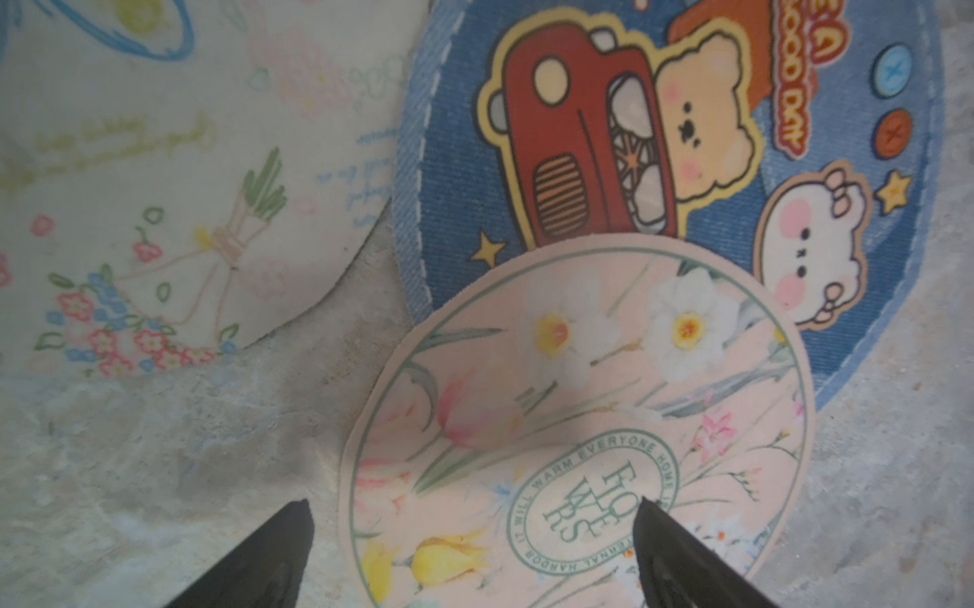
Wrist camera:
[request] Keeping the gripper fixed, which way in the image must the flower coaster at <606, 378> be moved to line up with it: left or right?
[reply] left
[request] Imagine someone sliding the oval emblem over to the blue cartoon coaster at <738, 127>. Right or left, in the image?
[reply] right
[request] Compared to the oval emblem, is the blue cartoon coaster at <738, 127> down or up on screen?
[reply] up
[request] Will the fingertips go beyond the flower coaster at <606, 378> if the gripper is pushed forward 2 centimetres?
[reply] nope
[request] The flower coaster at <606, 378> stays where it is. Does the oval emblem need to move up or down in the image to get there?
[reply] up
